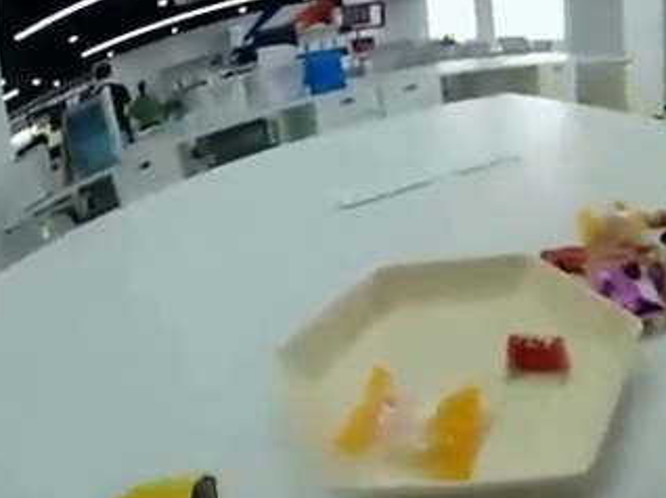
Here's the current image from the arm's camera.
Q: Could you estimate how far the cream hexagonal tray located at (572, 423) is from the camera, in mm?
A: Approximately 194 mm.
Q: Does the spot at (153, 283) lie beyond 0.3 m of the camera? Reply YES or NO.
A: YES
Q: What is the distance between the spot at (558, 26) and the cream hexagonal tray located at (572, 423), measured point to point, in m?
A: Looks like 5.92 m.
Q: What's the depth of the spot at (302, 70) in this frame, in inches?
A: The spot at (302, 70) sits about 99 in away.
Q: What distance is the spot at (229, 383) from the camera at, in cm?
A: It's about 32 cm away.
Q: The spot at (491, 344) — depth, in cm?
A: Estimated at 27 cm.
